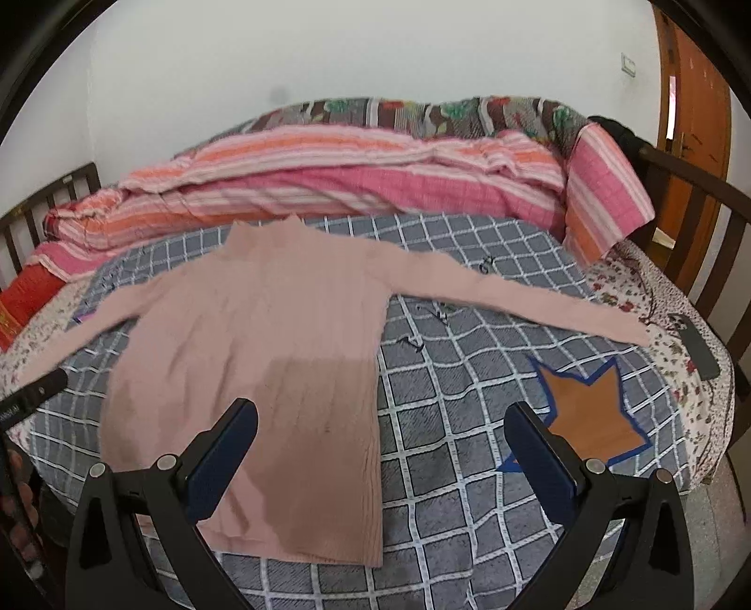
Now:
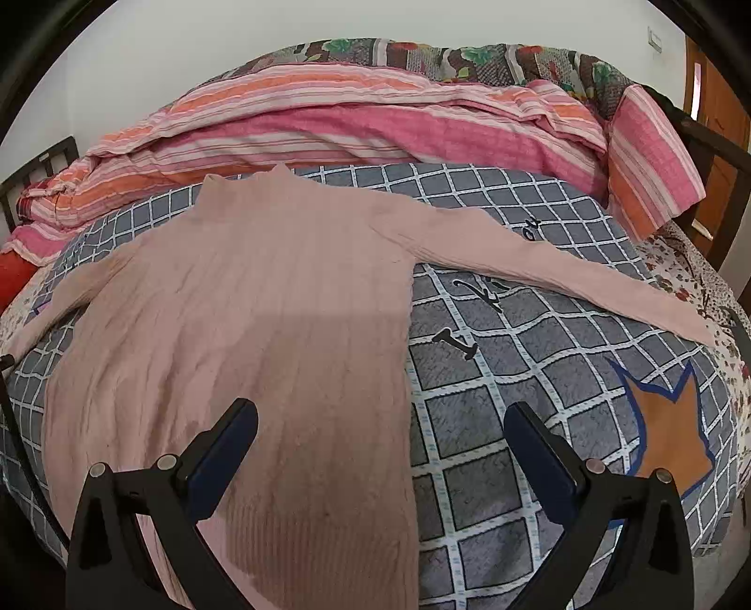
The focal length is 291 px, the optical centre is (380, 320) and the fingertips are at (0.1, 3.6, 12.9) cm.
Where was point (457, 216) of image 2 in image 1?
[426, 259]
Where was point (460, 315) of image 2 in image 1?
[416, 327]
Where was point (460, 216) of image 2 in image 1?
[429, 258]
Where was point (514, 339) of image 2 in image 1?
[453, 341]
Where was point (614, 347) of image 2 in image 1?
[535, 347]
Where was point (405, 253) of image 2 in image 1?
[385, 288]
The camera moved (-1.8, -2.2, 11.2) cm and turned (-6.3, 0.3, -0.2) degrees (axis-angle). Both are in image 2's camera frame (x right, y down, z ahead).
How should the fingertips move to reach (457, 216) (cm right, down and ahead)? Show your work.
In image 1: (426, 259)
Lens distortion: too large to triangulate
Estimated depth ≈ 29.4 cm
Right of the camera ≈ 8.3 cm
Down from the camera ≈ -11.3 cm
Offset = (right, down, depth) - fingertips = (8.3, -11.3, 29.4) - (0.1, 3.6, 12.9) = (8.2, -14.9, 16.5) cm
Between the fingers? no
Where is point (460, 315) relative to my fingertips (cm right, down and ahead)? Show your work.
In image 1: (416, 327)
Lens distortion: small
Corrected for the turn = (416, 327) rotated by (6.3, -0.3, 0.2) degrees = (415, 295)
Parallax in x = 415 - 460 = -45 px
Pixels from centre = 415 - 380 = 35 px
Depth = (focal length * move right - pixels from centre * move ahead) / parallax = (291 * (-1.8) - 35 * 11.2) / (-45) = (-523.8 - 392) / (-45) = -915.8 / (-45) = 20.4 cm
Right of the camera = (x - centre x) * depth / focal length = (460 - 380) * 20.4 / 291 = 5.6 cm
Down from the camera = (y - centre y) * depth / focal length = (315 - 320) * 20.4 / 291 = -0.4 cm
Offset = (right, down, depth) - fingertips = (5.6, -0.4, 20.4) - (0.1, 3.6, 12.9) = (5.5, -4.0, 7.5) cm
Between the fingers? no
